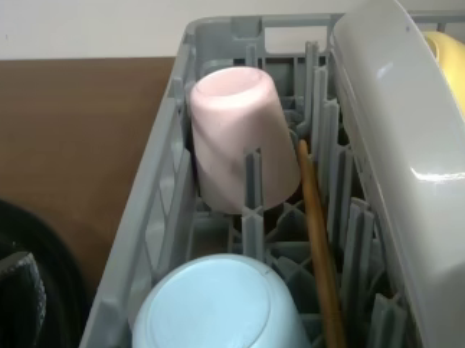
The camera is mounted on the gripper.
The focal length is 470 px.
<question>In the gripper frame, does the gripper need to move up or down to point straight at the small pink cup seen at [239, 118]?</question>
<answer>down</answer>
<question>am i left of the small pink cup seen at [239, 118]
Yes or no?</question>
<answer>no</answer>
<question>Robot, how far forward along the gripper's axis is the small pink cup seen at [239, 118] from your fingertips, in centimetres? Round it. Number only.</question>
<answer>20</answer>
